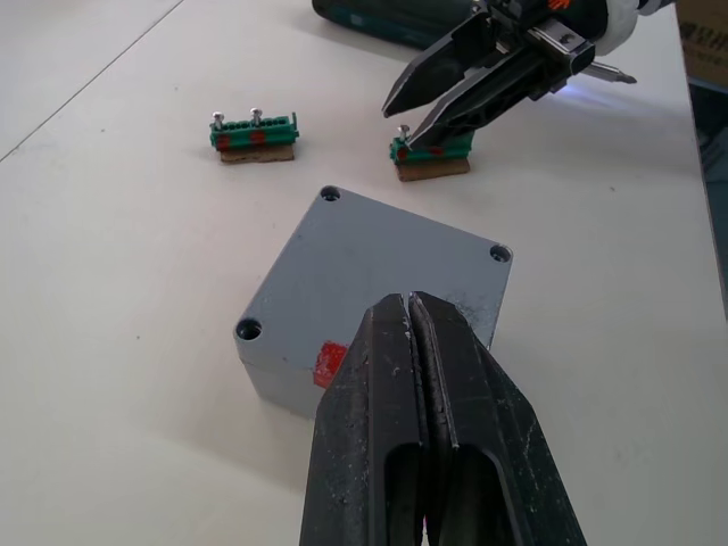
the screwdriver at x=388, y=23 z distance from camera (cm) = 30.9
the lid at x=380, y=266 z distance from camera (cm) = 15.7
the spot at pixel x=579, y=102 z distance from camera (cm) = 31.2
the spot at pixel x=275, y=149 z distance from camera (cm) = 25.9
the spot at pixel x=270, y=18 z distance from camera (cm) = 34.3
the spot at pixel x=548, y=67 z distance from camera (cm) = 20.8
